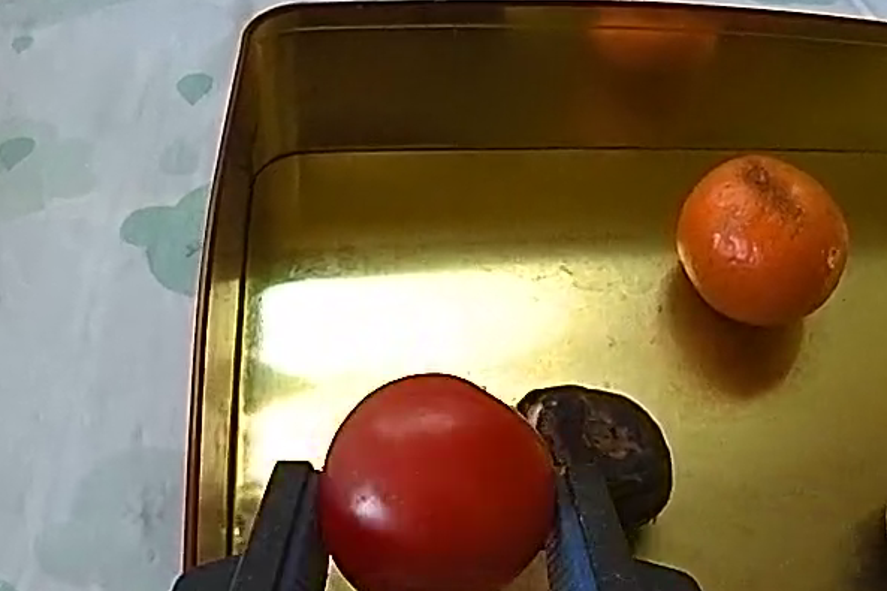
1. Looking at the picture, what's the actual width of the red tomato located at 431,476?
About 30 mm.
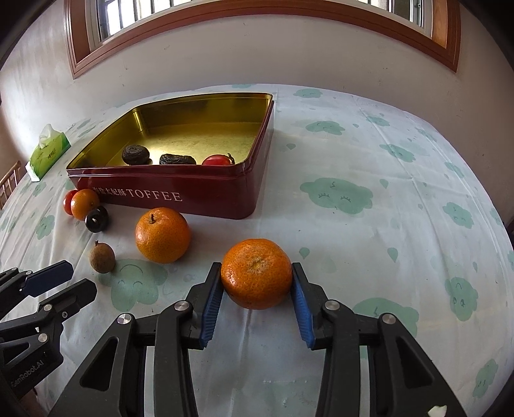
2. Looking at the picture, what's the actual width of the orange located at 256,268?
About 38 mm.
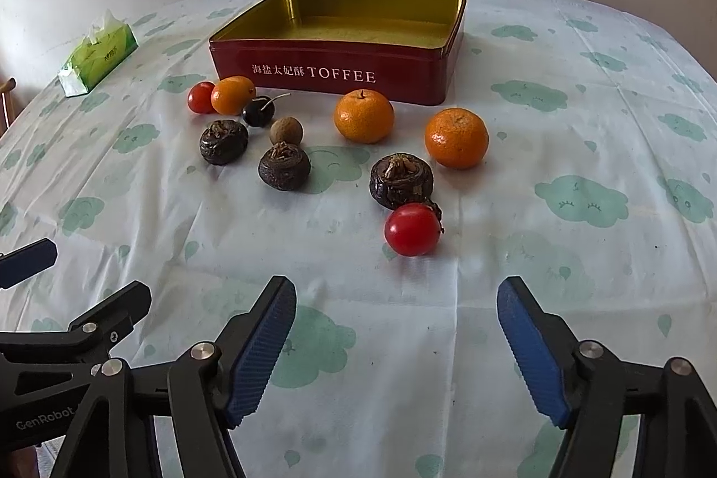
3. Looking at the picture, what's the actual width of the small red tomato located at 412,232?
About 29 mm.
